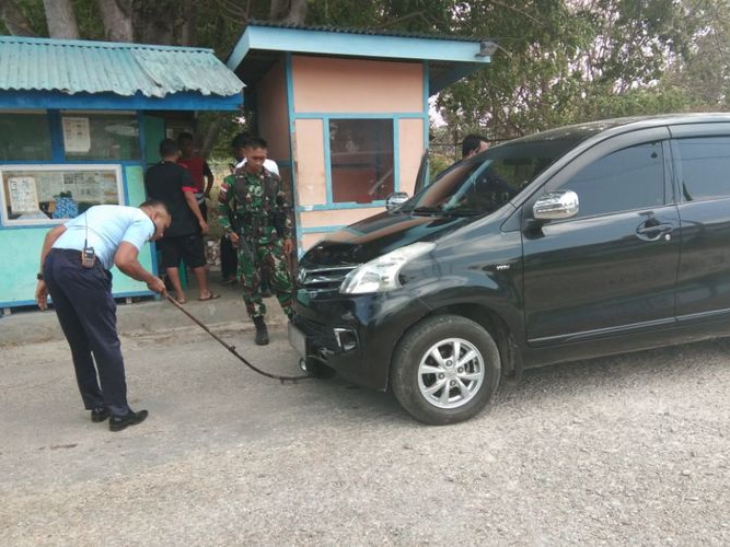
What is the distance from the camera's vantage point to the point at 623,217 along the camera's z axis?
145 inches

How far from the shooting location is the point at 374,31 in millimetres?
6327

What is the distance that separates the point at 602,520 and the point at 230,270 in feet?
20.1

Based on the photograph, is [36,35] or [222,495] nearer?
[222,495]

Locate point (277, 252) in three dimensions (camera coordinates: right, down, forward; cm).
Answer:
(-81, -20, 533)

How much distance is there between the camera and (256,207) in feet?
17.0

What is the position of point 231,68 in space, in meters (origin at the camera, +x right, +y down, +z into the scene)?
(-1.62, -2.49, 6.94)

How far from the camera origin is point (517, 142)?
167 inches

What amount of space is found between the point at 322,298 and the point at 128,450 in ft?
4.75

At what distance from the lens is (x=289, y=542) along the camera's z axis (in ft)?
8.04

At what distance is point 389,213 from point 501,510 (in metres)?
2.45

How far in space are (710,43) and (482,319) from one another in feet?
45.5

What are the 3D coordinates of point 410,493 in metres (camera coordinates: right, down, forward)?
(0.22, 1.07, 2.77)

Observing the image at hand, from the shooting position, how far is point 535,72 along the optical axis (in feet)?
33.5

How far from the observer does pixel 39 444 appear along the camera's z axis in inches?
138

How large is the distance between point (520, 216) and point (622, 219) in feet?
2.35

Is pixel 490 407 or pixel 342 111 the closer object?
pixel 490 407

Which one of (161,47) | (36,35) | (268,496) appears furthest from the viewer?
(36,35)

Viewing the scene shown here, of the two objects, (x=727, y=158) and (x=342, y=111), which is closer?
(x=727, y=158)

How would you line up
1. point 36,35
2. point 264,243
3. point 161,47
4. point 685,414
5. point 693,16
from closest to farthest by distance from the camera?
point 685,414
point 264,243
point 161,47
point 36,35
point 693,16

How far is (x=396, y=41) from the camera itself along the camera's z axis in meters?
6.46

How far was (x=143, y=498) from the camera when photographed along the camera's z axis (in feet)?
9.34

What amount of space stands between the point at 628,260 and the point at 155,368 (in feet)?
12.4
